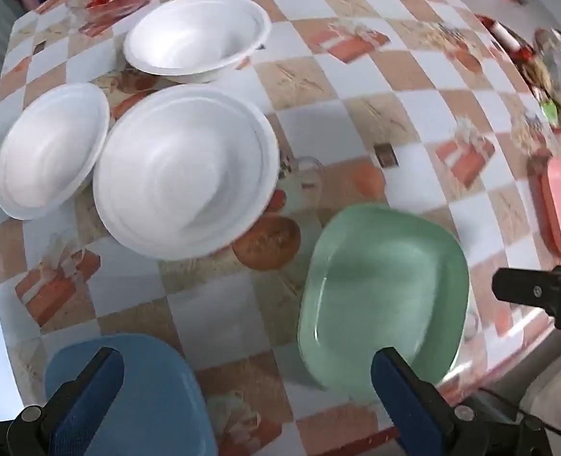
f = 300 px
Work out whether the blue plate at pixel 139,414 or pixel 413,275 is the more distant one. Don't guess: give missing if it isn't shown.
pixel 413,275

Give the depth of pixel 366,448 relative to the camera.
roughly 0.197 m

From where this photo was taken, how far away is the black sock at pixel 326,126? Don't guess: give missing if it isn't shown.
missing

How far does the camera sit from pixel 434,83?
roughly 0.282 m

